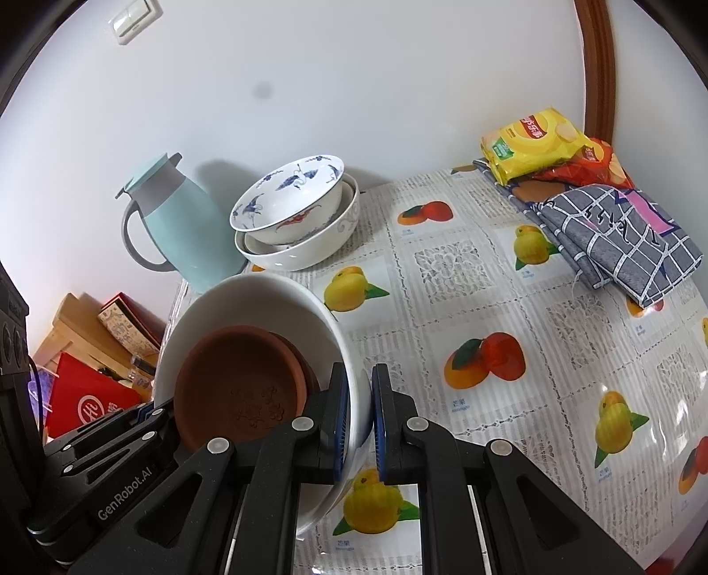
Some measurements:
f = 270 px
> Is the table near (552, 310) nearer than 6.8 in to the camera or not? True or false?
False
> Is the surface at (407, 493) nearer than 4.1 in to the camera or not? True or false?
False
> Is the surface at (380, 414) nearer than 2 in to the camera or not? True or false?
False
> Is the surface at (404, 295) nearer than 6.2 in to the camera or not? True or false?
False
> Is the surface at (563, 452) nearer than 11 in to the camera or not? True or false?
True
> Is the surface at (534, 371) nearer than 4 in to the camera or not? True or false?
False
